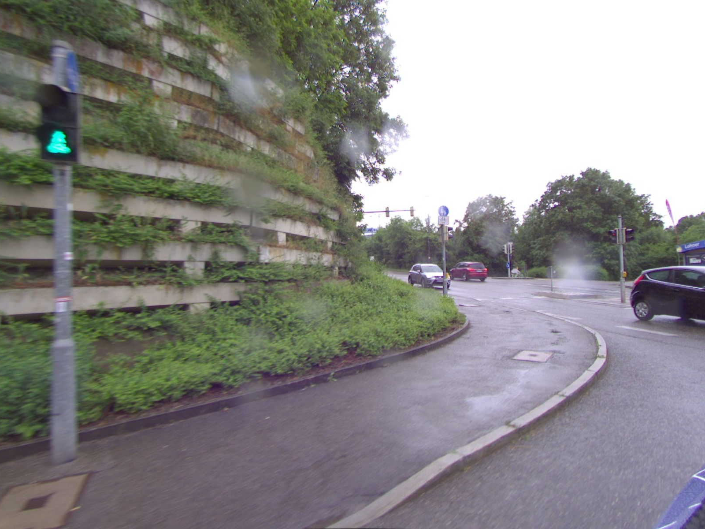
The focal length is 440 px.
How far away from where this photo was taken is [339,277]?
10.2 m

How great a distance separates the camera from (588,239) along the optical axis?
50687 millimetres

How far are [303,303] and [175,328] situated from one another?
197 centimetres

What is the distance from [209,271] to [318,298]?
2.00 metres

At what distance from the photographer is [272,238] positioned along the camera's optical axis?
776 cm

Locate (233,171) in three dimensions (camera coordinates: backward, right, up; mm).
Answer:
(-7175, -1950, 1466)

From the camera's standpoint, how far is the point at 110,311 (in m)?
5.48

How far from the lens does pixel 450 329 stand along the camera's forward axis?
9048 millimetres

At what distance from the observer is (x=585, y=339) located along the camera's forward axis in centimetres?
795

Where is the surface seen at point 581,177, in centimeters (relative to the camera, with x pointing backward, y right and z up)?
(-5138, 2705, 991)

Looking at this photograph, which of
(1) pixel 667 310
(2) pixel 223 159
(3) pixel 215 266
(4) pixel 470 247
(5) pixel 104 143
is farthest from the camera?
(4) pixel 470 247

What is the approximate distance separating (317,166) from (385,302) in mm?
4714

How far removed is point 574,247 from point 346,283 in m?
48.9

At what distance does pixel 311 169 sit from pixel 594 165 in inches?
2042

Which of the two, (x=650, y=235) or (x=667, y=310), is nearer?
(x=667, y=310)

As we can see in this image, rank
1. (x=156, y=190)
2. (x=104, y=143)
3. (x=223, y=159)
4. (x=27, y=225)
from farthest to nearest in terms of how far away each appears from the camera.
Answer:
(x=223, y=159) > (x=156, y=190) > (x=104, y=143) > (x=27, y=225)

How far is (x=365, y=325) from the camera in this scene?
7.23 m

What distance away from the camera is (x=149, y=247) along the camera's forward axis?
19.2 ft

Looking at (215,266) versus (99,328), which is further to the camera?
(215,266)

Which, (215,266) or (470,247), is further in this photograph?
(470,247)

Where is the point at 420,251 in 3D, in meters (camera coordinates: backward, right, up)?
(-59.08, 9.16, 1.62)

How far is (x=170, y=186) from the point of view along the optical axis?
239 inches

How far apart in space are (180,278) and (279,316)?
59.2 inches
